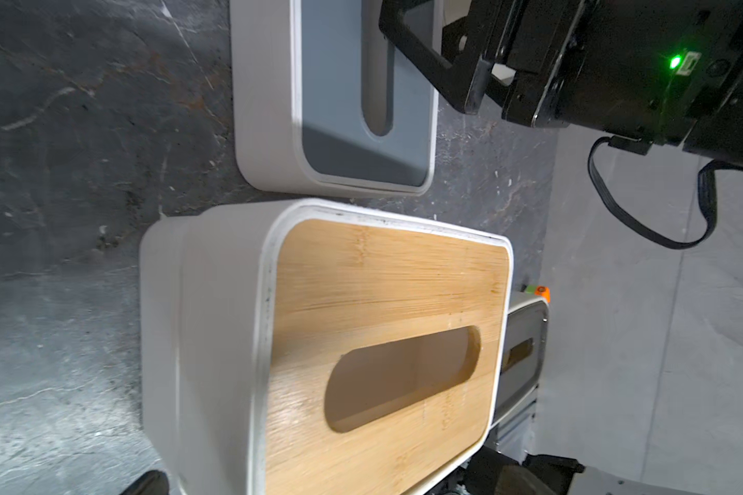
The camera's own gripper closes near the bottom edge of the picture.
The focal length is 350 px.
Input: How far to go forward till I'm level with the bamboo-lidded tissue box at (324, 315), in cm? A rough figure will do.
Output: 3
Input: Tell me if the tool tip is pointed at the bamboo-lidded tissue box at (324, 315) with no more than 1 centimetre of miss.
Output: No
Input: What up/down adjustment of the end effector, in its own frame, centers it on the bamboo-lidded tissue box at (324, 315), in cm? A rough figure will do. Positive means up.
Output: 3
